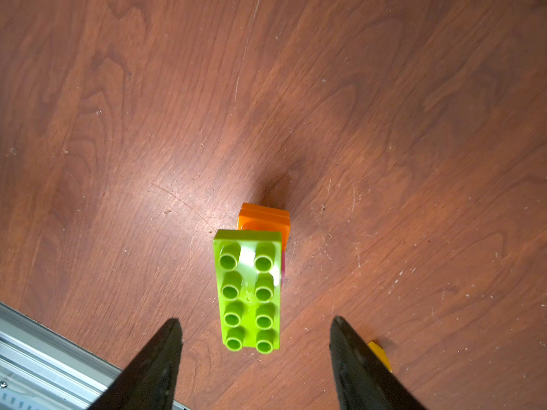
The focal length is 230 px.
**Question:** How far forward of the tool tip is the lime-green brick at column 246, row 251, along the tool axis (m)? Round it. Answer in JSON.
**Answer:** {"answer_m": 0.03}

